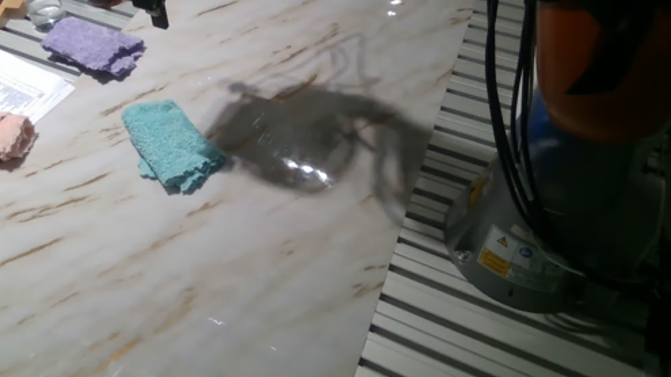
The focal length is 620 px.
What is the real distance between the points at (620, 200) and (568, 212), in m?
0.054
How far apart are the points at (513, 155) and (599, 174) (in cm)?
8.6
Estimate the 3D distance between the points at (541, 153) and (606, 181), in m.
0.068
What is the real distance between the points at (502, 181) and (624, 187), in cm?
11.9
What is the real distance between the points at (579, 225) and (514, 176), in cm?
8.2
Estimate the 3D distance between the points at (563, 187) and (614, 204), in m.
0.055
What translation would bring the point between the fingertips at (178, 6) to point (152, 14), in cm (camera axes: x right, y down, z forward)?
-2.6, 2.1, -5.1
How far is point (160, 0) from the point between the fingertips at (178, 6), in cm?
7.0
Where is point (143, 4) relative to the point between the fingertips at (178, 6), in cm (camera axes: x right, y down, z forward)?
-3.3, 1.5, -8.0
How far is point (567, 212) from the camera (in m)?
0.658
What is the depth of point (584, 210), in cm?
65.4
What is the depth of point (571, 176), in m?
0.656
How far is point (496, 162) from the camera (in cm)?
71.1
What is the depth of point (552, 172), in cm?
66.3
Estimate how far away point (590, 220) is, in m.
0.659
